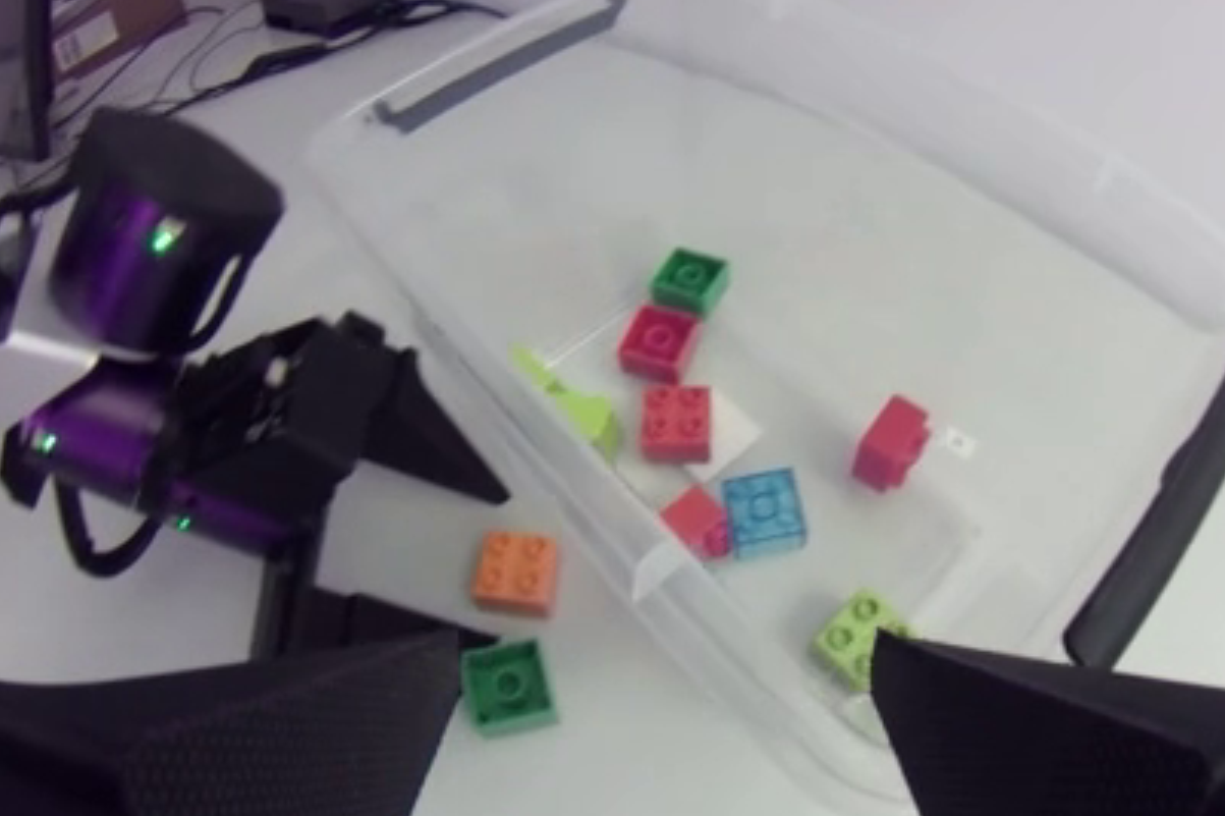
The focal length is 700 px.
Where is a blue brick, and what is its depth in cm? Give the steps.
Position in the image: (759, 496)
Edges: (757, 476), (772, 551)
Size in the image = √((772 - 757)² + (551 - 476)²) = 76 px
Physical size ≈ 3.4 cm
Distance from the camera = focal length · physical size / size in the image = 700 · 3.4 / 76 = 31.3 cm
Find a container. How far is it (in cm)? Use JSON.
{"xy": [979, 276], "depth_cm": 26.0}
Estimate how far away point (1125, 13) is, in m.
0.328
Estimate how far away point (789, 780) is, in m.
0.255
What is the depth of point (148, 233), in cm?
13.2
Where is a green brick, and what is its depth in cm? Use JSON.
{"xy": [502, 673], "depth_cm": 25.6}
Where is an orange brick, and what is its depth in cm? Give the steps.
Position in the image: (514, 579)
Edges: (510, 613), (522, 534)
Size in the image = √((522 - 510)² + (613 - 534)²) = 80 px
Physical size ≈ 3.4 cm
Distance from the camera = focal length · physical size / size in the image = 700 · 3.4 / 80 = 29.8 cm
